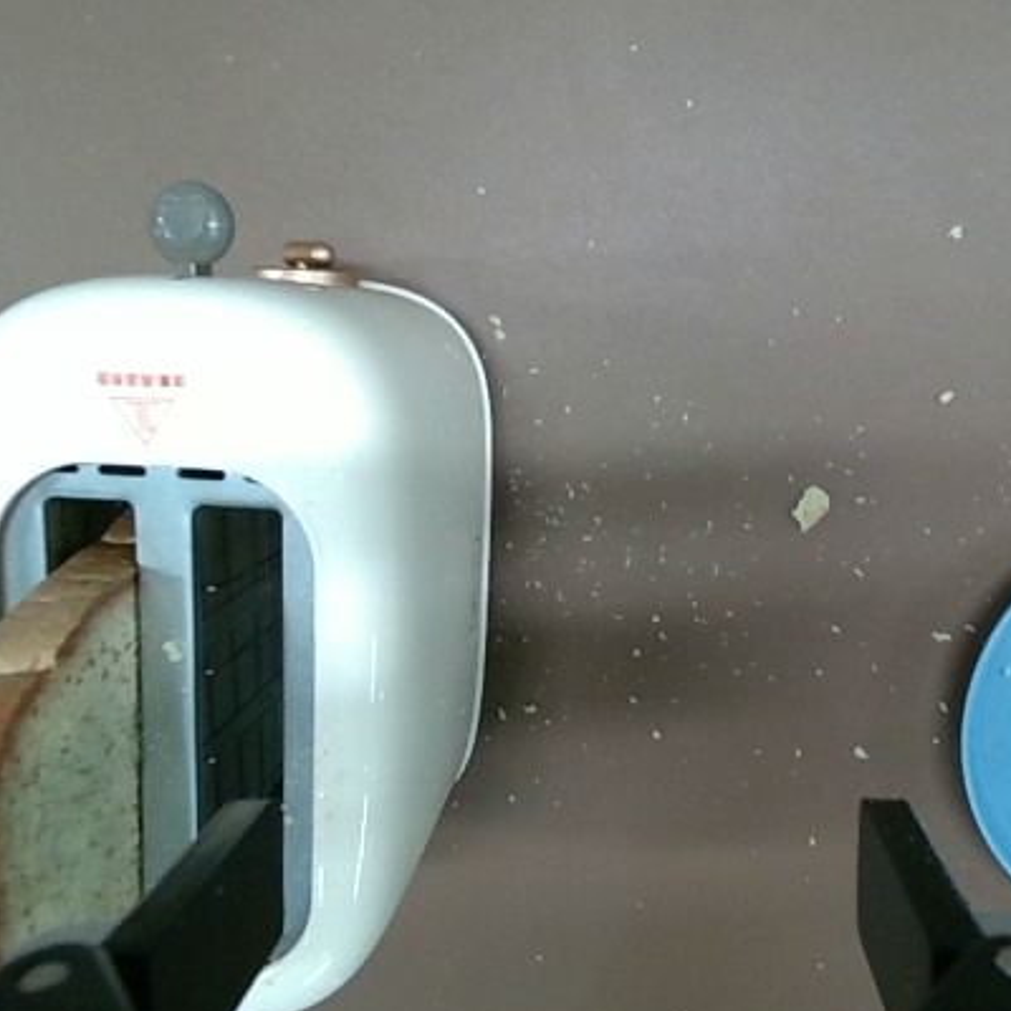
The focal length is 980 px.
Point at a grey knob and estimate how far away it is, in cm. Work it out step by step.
Location: (190, 218)
Endpoints: (156, 198), (225, 249)
Size in the image = sqrt((225 - 156)**2 + (249 - 198)**2) = 86 px
Real size ~ 2.3 cm
Distance = focal length * real size / size in the image = 980 * 2.3 / 86 = 26.2 cm
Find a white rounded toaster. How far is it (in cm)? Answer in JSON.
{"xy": [286, 420], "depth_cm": 26.1}
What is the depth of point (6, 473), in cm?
26.3
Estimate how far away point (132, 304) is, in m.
0.261
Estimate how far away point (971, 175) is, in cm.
40.8
